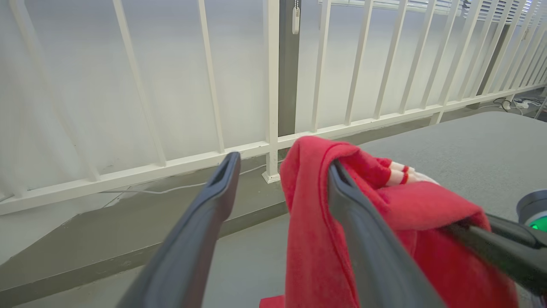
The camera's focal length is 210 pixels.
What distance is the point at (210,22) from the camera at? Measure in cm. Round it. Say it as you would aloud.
seventy-seven centimetres
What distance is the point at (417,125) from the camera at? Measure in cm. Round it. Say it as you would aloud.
one hundred forty-one centimetres
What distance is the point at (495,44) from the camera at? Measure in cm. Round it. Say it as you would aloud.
one hundred twenty-six centimetres
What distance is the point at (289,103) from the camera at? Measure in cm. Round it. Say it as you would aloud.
one hundred two centimetres
